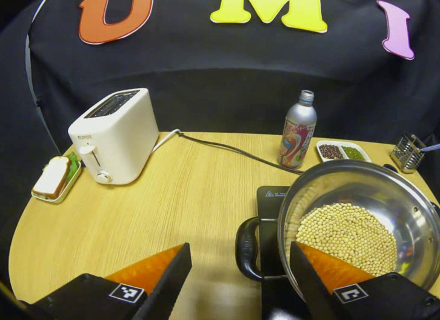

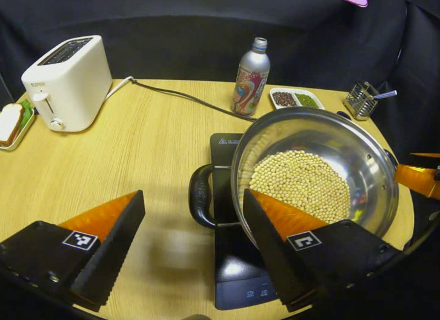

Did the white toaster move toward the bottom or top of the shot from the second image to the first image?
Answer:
bottom
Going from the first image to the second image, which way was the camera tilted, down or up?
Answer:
down
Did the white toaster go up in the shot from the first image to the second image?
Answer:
yes
